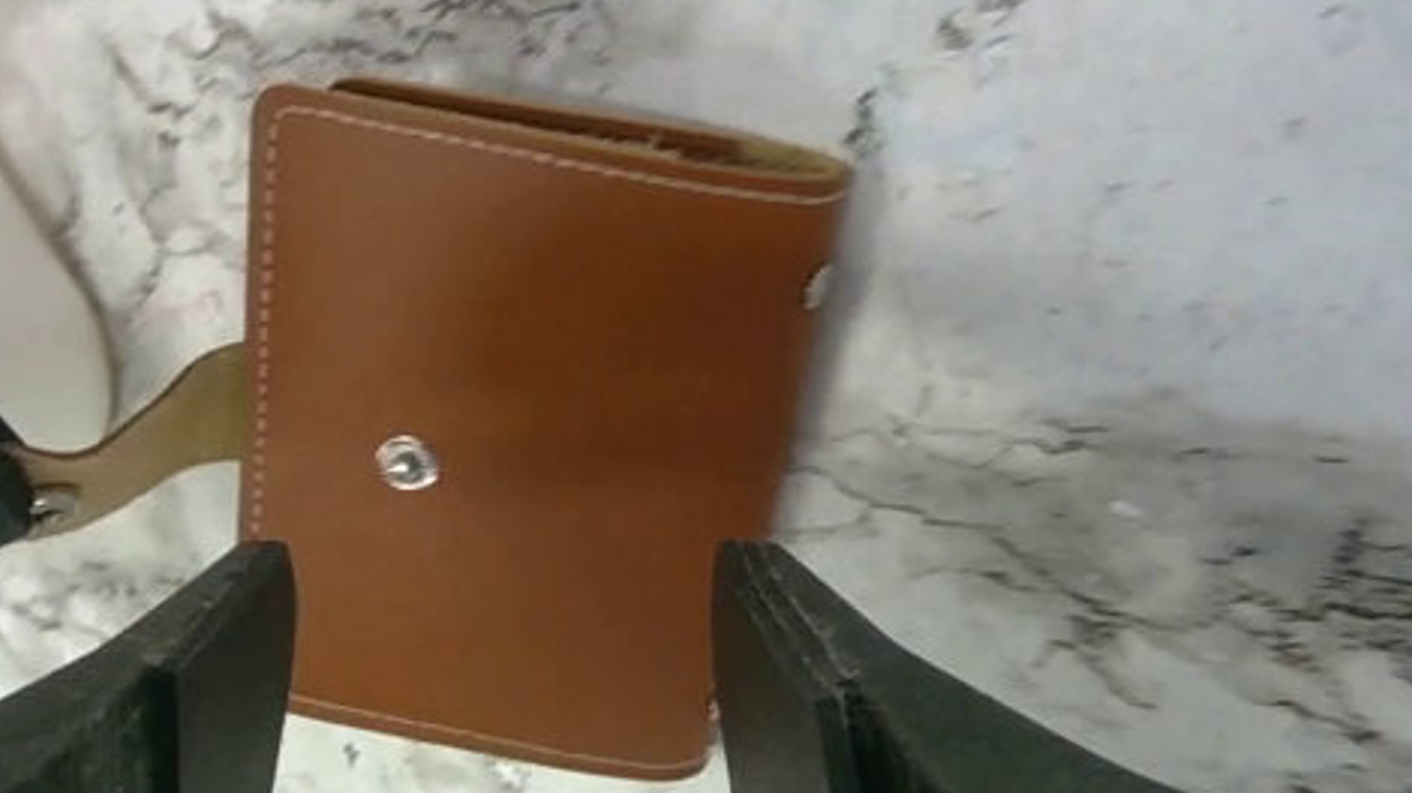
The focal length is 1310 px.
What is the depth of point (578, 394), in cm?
18.2
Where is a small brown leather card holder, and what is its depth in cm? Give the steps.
Location: (533, 271)
Opposite edges: (250, 383), (783, 472)
Apparent size = sqrt((783 - 250)^2 + (472 - 383)^2) = 540 px
True size ≈ 7.8 cm
Depth = focal length * true size / apparent size = 1310 * 7.8 / 540 = 18.9 cm
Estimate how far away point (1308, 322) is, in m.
0.14
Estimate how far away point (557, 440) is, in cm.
18.6
